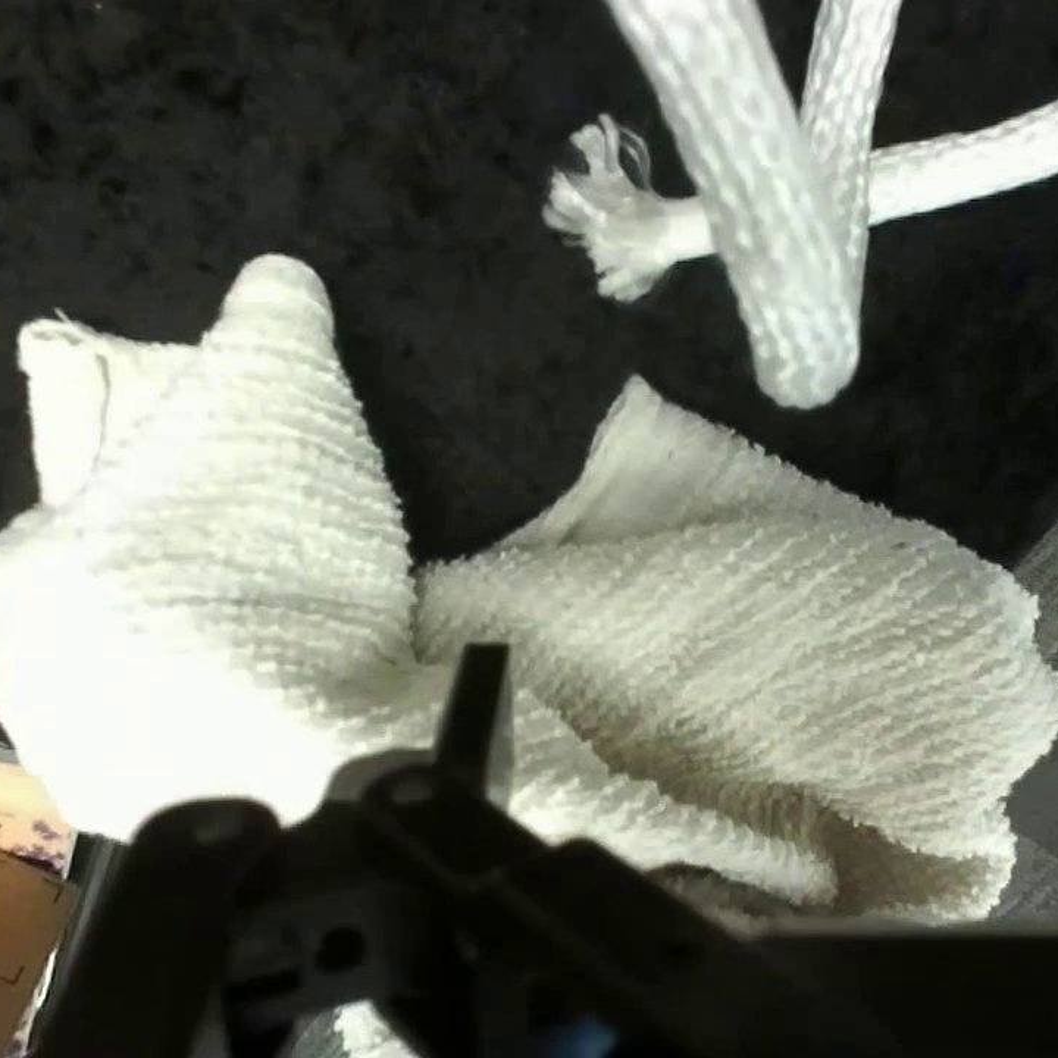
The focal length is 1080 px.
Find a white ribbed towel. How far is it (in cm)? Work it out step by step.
Pixel: (789, 700)
Endpoints: (10, 524), (1034, 647)
Size in pixels = sqrt((1034 - 10)^2 + (647 - 524)^2) = 1031 px
Actual size: about 19.3 cm
Distance = focal length * actual size / size in pixels = 1080 * 19.3 / 1031 = 20.2 cm
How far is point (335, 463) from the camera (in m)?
0.202
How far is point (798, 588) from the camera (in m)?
0.208
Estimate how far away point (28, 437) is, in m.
0.227
